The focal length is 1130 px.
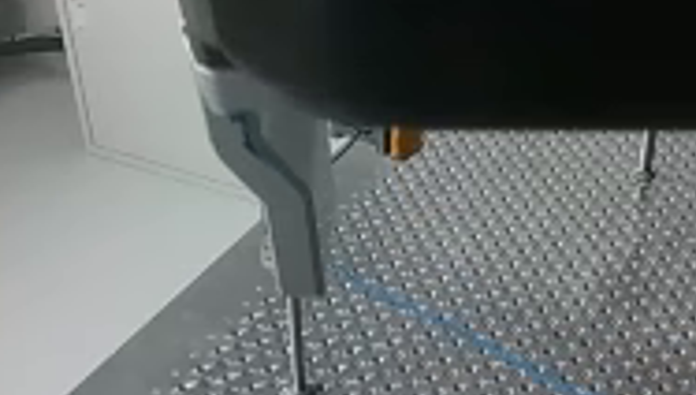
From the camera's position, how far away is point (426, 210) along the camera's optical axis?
0.912m

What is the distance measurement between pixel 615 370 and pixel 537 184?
23.2cm

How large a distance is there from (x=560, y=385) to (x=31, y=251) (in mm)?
1483

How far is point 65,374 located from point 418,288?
1.094m

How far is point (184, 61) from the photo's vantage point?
2041mm

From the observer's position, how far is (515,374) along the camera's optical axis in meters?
0.747

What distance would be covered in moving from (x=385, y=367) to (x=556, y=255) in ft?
0.589

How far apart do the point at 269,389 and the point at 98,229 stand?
1.412 m

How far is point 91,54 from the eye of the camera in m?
2.151

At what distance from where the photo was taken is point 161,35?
6.670ft

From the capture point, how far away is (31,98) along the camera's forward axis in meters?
2.512

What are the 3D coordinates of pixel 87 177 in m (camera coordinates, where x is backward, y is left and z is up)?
(-2.250, 0.504, 0.040)

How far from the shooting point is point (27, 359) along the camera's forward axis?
182.1cm

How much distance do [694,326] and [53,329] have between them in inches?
51.64

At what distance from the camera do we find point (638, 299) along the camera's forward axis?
80.7 centimetres

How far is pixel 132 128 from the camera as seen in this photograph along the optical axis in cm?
220.3

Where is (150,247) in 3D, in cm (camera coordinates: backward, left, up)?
(-204.9, 34.9, -9.0)

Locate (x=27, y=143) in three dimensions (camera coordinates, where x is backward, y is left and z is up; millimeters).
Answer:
(-2354, 644, 109)
